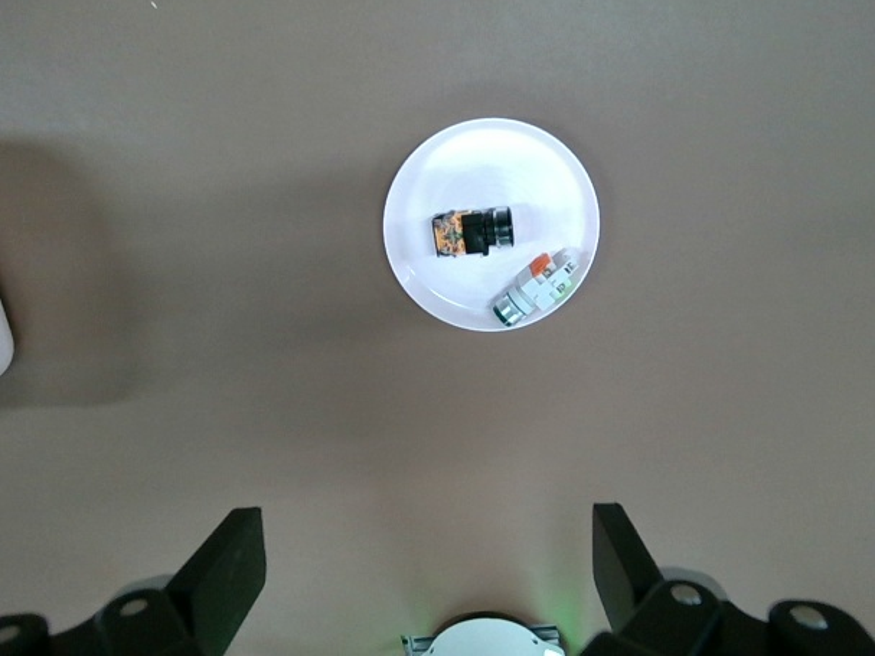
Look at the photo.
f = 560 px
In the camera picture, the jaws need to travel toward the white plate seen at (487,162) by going up.
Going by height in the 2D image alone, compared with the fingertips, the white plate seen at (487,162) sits higher.
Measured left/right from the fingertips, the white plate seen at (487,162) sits 3.4 centimeters right.
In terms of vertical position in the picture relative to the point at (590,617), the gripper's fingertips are further up.
